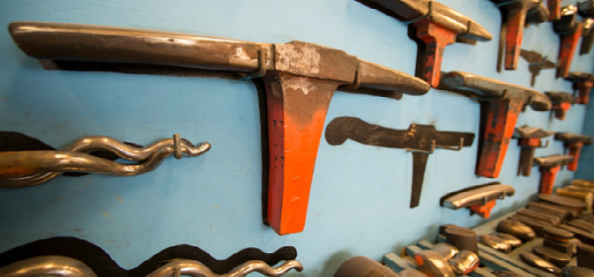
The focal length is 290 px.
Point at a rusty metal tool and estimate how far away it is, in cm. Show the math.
Position in the image: (273, 63)
Edge pixels: (12, 25), (422, 93)
Apparent span = √((422 − 12)² + (93 − 25)²) = 416 px
Physical span ≈ 44.0 cm
Distance = focal length × physical span / apparent span = 290 × 44.0 / 416 = 30.7 cm
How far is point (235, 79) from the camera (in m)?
0.331
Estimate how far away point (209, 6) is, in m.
0.314
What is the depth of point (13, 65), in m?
0.249
